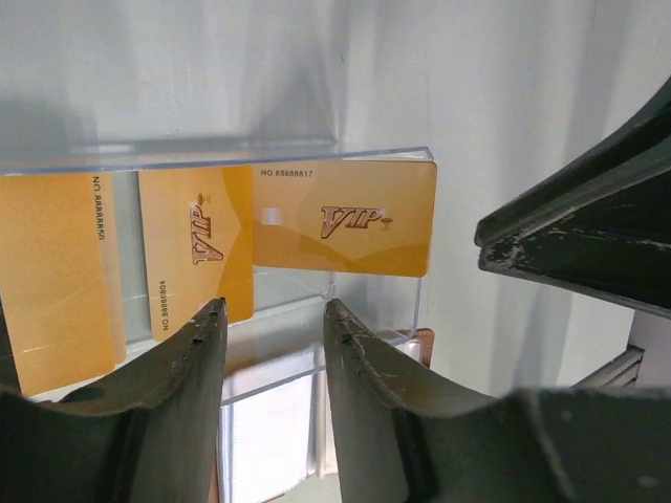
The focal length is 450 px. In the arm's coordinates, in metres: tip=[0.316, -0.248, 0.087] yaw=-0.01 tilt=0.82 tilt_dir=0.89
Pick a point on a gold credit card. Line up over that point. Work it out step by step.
Gold credit card: at (193, 199)
Where the gripper would land: (185, 258)
Error right in the picture ≈ 0.006 m
Error up in the picture ≈ 0.027 m
Picture right, in the arm's axes = (cos(yaw), sin(yaw)) = (cos(-0.01), sin(-0.01)) = (1.000, -0.010)
Picture up, in the arm's axes = (-sin(yaw), cos(yaw)) = (0.010, 1.000)
Move = error right · picture right + error up · picture up = 0.006 · (1.000, -0.010) + 0.027 · (0.010, 1.000) = (0.006, 0.027) m
New position = tip + move = (0.316, -0.248) + (0.006, 0.027) = (0.322, -0.221) m
Length of the move = √(0.006² + 0.027²) = 0.028 m
Lined up already (within 0.02 m)? 0.028 ≥ 0.02, so no
